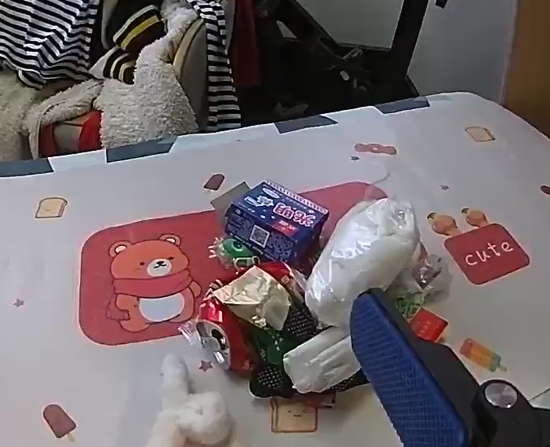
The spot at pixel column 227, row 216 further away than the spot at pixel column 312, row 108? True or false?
False
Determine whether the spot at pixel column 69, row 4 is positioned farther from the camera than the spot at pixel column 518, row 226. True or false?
True
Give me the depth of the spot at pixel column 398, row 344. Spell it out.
Ten centimetres
